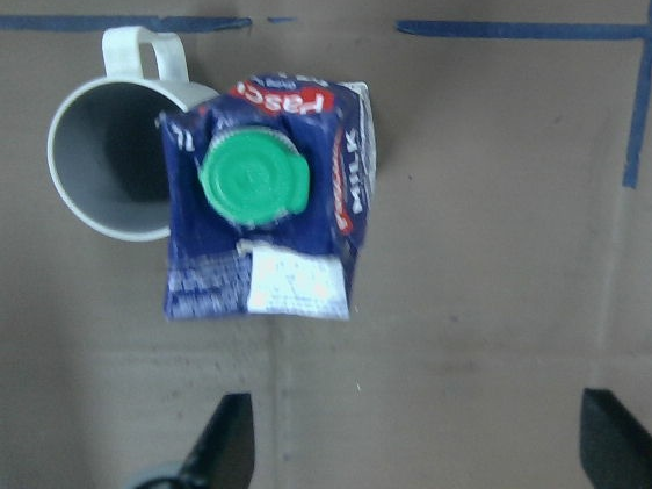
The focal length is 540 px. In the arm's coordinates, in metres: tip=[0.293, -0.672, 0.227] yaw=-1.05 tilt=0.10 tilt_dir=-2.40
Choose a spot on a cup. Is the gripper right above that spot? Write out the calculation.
Cup: at (104, 145)
Spot straight below the gripper: (386, 233)
Gap right in the picture ≈ -0.163 m
Gap up in the picture ≈ 0.069 m
Picture right, in the arm's axes = (cos(yaw), sin(yaw)) = (cos(-1.05), sin(-1.05)) = (0.498, -0.867)
Picture up, in the arm's axes = (-sin(yaw), cos(yaw)) = (0.867, 0.498)
Move = gap right · picture right + gap up · picture up = -0.163 · (0.498, -0.867) + 0.069 · (0.867, 0.498) = (-0.021, 0.176) m
New position = tip + move = (0.293, -0.672) + (-0.021, 0.176) = (0.272, -0.496) m
Length of the move = √((-0.021)² + 0.176²) = 0.177 m
Lined up (within 0.02 m)? 0.177 ≥ 0.02, so no
